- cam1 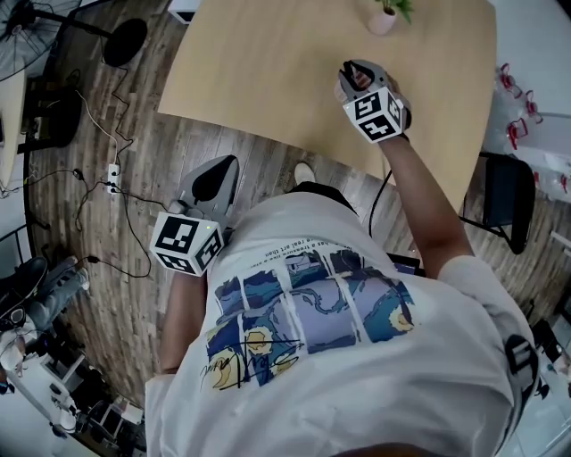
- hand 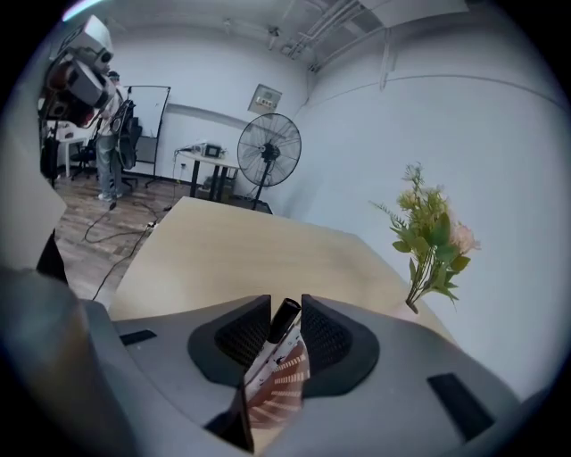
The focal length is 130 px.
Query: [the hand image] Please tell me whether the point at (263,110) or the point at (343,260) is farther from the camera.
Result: point at (263,110)
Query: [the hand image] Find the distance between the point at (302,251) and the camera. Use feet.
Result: 1.4
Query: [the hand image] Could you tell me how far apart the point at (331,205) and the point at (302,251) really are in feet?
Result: 2.8
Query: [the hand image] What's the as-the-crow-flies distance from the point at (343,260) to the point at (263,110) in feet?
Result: 8.5
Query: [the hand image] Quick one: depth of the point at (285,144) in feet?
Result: 4.1
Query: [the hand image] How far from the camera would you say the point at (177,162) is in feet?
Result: 6.3
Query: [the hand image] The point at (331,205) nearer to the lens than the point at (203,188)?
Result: Yes
